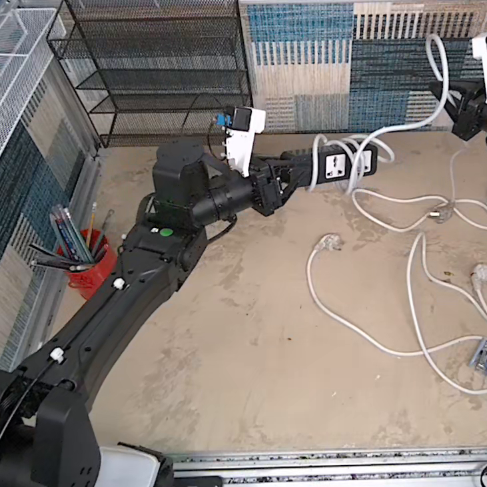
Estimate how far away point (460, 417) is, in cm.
83.0
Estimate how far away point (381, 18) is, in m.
1.03
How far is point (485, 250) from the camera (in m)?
1.03
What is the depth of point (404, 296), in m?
0.91
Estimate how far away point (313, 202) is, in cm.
111.8
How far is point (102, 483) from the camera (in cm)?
53.0
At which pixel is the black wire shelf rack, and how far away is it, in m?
(125, 53), 1.083 m
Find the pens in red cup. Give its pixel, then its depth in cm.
(75, 253), 91.9 cm
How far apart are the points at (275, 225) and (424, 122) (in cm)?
45.9
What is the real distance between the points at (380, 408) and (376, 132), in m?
0.46
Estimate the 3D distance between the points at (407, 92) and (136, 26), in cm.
61.2
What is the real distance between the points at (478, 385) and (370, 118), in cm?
65.3
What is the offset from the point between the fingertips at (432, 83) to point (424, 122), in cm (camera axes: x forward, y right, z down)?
-6.0, -2.4, 6.7
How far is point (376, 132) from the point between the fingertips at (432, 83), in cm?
12.8
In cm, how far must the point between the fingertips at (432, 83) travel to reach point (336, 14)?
34.1
